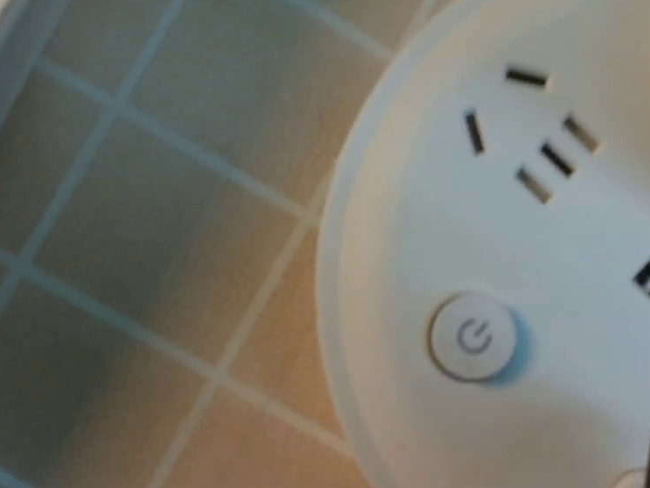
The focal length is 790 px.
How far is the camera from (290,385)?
16.7 cm

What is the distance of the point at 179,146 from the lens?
0.568ft

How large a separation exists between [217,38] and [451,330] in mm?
83

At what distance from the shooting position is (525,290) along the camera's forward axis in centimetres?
13.9

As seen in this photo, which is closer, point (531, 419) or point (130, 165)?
point (531, 419)

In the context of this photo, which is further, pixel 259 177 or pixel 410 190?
pixel 259 177

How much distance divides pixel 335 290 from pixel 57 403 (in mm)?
67

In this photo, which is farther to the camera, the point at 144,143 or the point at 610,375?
the point at 144,143

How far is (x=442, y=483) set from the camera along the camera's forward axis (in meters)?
0.138

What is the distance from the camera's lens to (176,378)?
0.168 meters

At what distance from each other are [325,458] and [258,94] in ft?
0.257

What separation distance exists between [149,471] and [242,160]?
68 millimetres

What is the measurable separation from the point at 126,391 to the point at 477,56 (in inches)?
3.84

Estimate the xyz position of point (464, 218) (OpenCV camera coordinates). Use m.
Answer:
(0.025, -0.005, 0.141)

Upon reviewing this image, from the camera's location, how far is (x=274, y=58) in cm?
17.4

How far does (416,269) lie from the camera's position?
0.461ft

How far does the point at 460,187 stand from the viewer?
0.141 metres

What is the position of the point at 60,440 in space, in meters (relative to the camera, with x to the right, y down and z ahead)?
(-0.054, 0.041, 0.168)

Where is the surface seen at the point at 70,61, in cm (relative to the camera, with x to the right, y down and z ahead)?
(-5.3, -3.8, 17.6)

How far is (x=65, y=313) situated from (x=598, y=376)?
108 mm

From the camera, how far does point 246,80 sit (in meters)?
0.174
